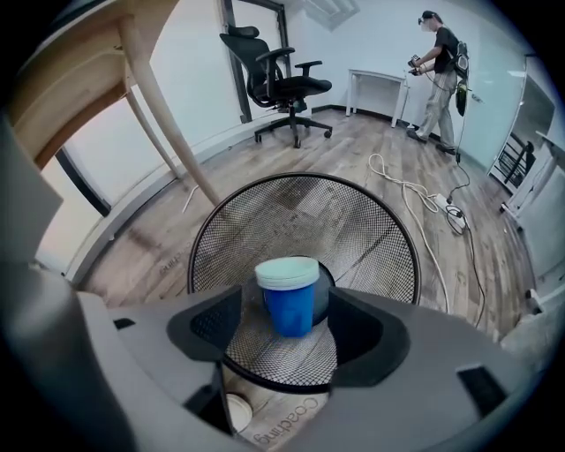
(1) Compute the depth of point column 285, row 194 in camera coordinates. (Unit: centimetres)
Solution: Close to 56.6 cm.
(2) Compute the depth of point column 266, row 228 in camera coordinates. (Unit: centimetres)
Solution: Close to 46.4 cm.
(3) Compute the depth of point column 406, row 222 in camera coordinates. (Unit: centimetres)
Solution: Close to 42.1 cm.
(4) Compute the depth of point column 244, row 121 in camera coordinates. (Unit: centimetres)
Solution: Close to 133.2 cm.
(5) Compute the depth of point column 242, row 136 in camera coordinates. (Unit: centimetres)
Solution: Close to 111.9 cm.
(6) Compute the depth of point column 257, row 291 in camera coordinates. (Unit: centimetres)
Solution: Close to 34.0 cm.
